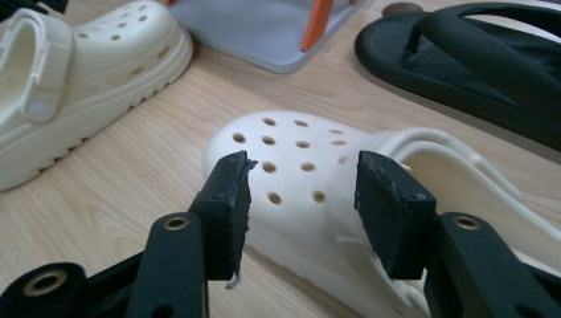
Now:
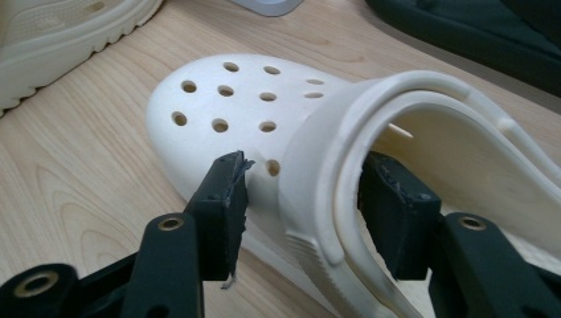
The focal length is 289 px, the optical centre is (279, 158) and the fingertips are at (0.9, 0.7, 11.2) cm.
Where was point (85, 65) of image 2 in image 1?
[124, 118]
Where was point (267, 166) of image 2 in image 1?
[313, 195]
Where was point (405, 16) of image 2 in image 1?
[393, 73]
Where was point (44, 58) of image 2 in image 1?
[92, 114]
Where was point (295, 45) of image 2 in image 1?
[305, 97]
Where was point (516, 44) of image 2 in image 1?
[480, 95]
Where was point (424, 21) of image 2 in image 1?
[408, 78]
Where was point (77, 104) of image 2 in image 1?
[120, 151]
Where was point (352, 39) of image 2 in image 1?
[352, 91]
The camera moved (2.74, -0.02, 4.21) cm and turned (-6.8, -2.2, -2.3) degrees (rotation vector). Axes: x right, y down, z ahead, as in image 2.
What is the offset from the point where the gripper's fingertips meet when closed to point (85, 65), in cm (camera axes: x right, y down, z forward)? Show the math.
Match in image 1: (124, 118)
Lens distortion: small
With the camera's turn undone = (124, 118) rotated by (6.8, 2.2, 2.3) degrees = (137, 77)
Disparity in x = 137 - 85 = 52 px
Pixels from centre = 137 - 279 = -142 px
Depth = (focal length * move right - pixels from centre * move ahead) / disparity = (289 * 2.74 - (-142) * 4.21) / 52 = (791.86 - (-597.82)) / 52 = 1389.68 / 52 = 26.7 cm
Right of the camera ≈ -18.2 cm
Down from the camera ≈ -8.7 cm
From the fingertips = (right, down, depth) - fingertips = (-18.2, -8.7, 26.7) - (0.9, 0.7, 11.2) = (-19.1, -9.4, 15.5) cm
Would the fingertips close on that exact spot? no
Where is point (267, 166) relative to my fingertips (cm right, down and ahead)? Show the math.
Match in image 1: (313, 195)
Lens distortion: small
With the camera's turn undone = (313, 195) rotated by (6.8, 2.2, 2.3) degrees = (323, 162)
Disparity in x = 323 - 267 = 56 px
Pixels from centre = 323 - 279 = 44 px
Depth = (focal length * move right - pixels from centre * move ahead) / disparity = (289 * 2.74 - 44 * 4.21) / 56 = (791.86 - 185.24) / 56 = 606.62 / 56 = 10.8 cm
Right of the camera = (x - centre x) * depth / focal length = (267 - 279) * 10.8 / 289 = -0.4 cm
Down from the camera = (y - centre y) * depth / focal length = (166 - 158) * 10.8 / 289 = 0.3 cm
From the fingertips = (right, down, depth) - fingertips = (-0.4, 0.3, 10.8) - (0.9, 0.7, 11.2) = (-1.3, -0.4, -0.4) cm
Would the fingertips close on that exact spot? yes
